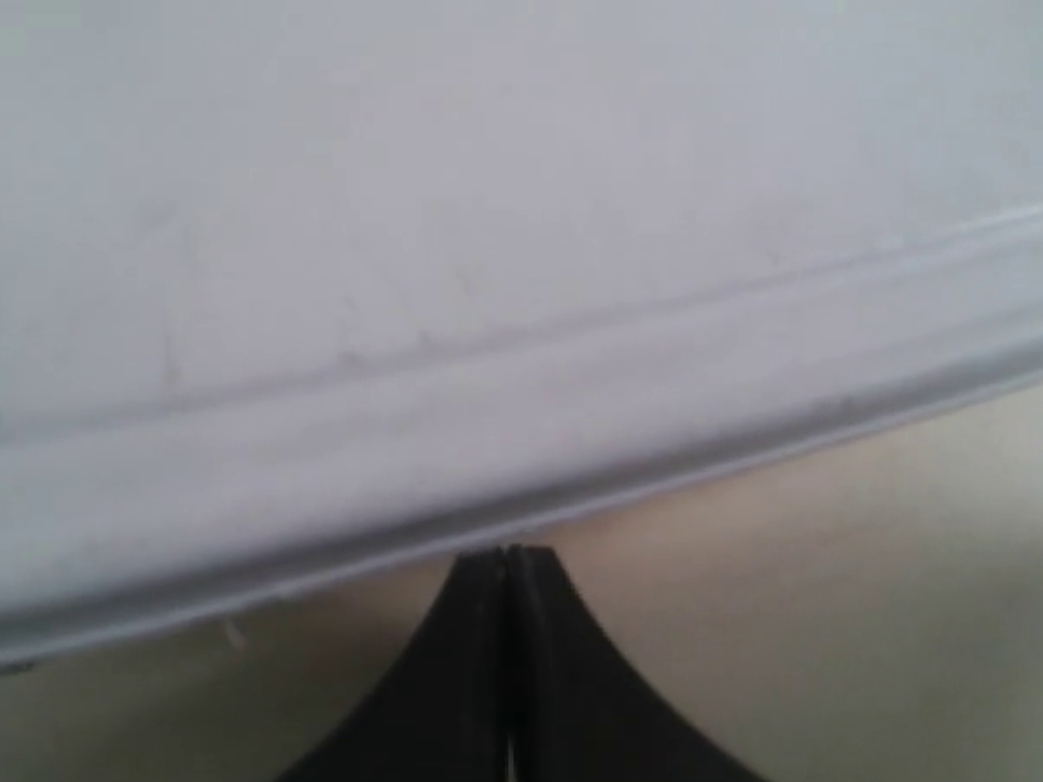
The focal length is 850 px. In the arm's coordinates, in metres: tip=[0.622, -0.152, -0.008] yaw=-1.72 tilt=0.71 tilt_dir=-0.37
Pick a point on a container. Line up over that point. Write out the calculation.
Container: pixel (467, 262)
Spot straight below the gripper: (482, 617)
Error right in the picture ≈ -0.003 m
Error up in the picture ≈ 0.065 m
Picture right, in the arm's axes = (cos(yaw), sin(yaw)) = (cos(-1.72), sin(-1.72)) = (-0.149, -0.989)
Picture up, in the arm's axes = (-sin(yaw), cos(yaw)) = (0.989, -0.149)
Move = error right * picture right + error up * picture up = -0.003 * (-0.149, -0.989) + 0.065 * (0.989, -0.149) = (0.065, -0.007) m
New position = tip + move = (0.622, -0.152) + (0.065, -0.007) = (0.687, -0.159) m
Length of the move = sqrt(0.065^2 + (-0.007)^2) = 0.065 m
Already lined up (within 0.02 m)? 0.065 >= 0.02, so no
